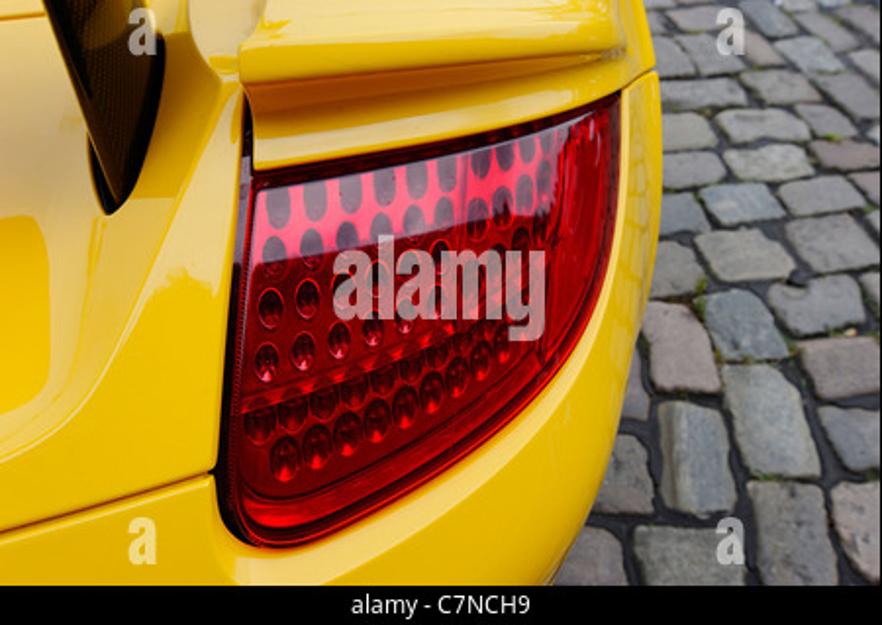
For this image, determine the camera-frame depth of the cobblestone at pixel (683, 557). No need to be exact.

157 centimeters.

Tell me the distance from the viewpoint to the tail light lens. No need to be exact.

101 centimeters.

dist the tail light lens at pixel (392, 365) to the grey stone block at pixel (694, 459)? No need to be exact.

78 centimeters.

